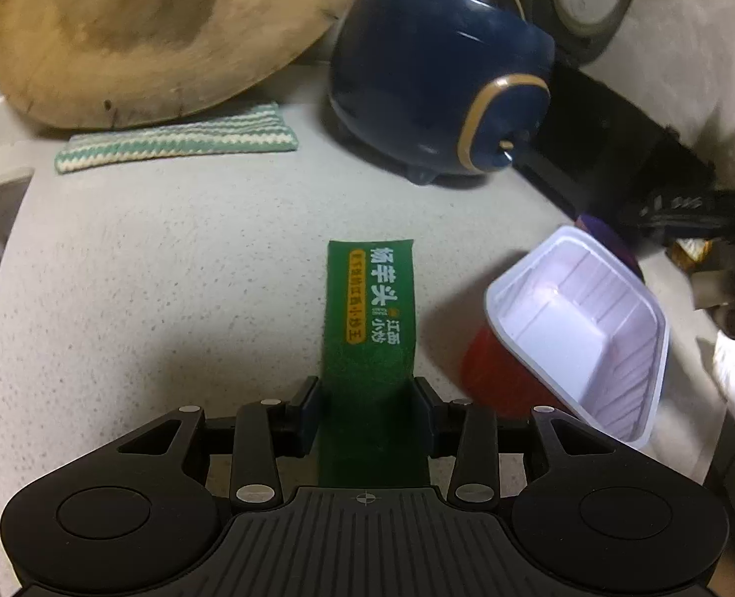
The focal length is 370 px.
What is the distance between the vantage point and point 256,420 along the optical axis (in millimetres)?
89

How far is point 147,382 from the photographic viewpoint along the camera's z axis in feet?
0.507

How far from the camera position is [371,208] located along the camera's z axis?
0.296m

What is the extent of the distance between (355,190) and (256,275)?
0.129 meters

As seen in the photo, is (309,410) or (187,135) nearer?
(309,410)

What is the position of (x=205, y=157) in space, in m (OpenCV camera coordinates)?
(-0.142, -0.123, 0.287)

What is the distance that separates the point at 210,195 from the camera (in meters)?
0.257

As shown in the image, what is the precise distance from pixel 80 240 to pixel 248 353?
0.502 feet

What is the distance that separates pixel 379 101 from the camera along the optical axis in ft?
0.892

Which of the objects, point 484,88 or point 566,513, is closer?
point 566,513

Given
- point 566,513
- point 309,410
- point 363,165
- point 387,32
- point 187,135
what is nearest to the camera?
point 566,513

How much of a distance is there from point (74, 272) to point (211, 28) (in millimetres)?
233

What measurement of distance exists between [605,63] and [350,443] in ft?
2.568

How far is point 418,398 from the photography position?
125mm

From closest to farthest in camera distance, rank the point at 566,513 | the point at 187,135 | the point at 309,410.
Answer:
the point at 566,513 < the point at 309,410 < the point at 187,135

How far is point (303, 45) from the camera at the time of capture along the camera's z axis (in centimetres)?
28.4

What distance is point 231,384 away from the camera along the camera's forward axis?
0.167 meters

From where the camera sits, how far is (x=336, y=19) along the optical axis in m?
0.279

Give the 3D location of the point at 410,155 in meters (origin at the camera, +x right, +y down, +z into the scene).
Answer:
(0.037, -0.123, 0.303)

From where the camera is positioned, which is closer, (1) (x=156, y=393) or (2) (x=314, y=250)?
(1) (x=156, y=393)

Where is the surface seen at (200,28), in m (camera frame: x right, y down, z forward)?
(-0.145, -0.236, 0.235)

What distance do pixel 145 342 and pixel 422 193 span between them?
0.264 m

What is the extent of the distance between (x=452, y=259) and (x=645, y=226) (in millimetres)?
261
